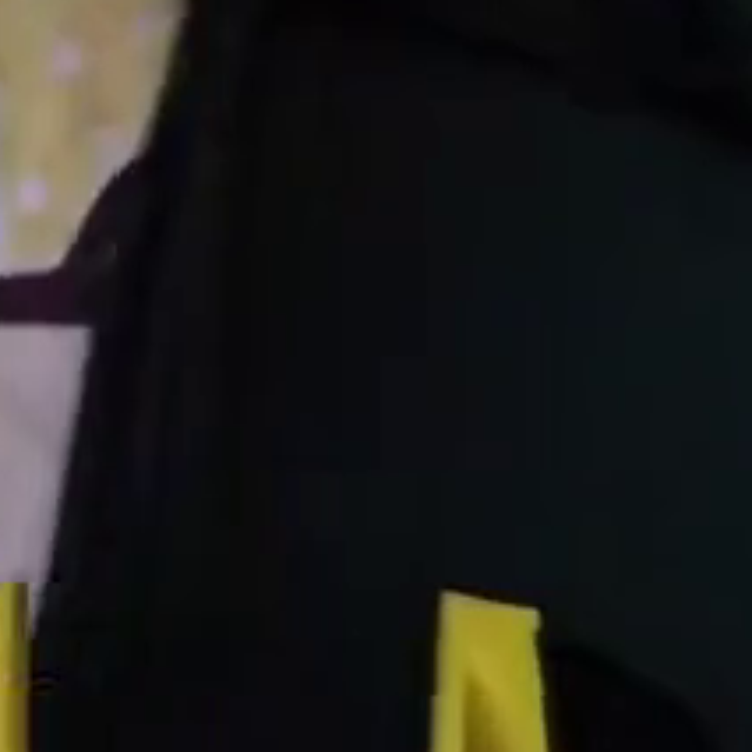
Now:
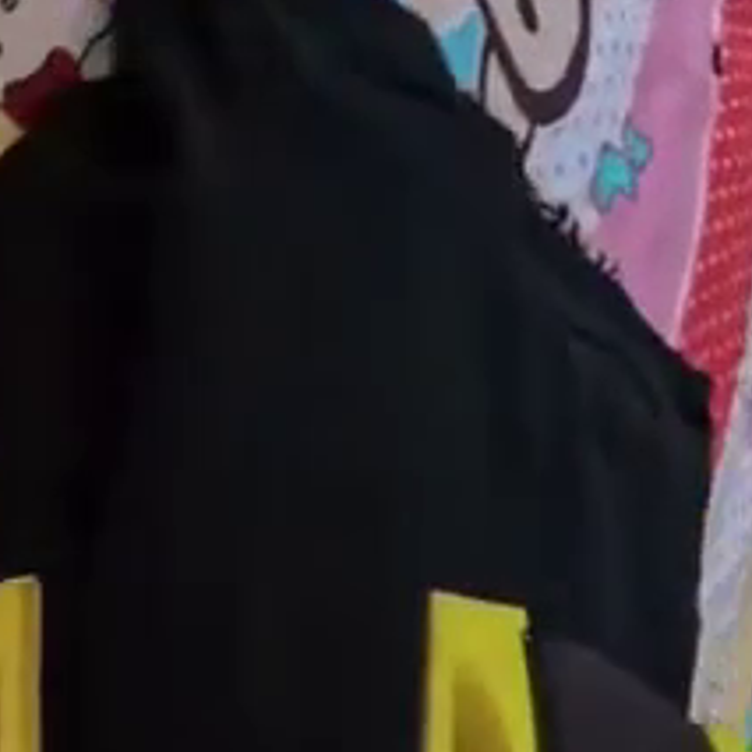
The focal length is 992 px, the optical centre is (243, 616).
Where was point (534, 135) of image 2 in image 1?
out of view
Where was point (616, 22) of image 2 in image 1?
out of view
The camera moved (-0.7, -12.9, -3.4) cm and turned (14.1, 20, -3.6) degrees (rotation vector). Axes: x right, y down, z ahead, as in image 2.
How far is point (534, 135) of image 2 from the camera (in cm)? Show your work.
Match in image 1: out of view, so can't triangulate
Depth by eye ≈ 41.6 cm
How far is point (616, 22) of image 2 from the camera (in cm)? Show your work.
Match in image 1: out of view, so can't triangulate
Depth by eye ≈ 47.3 cm
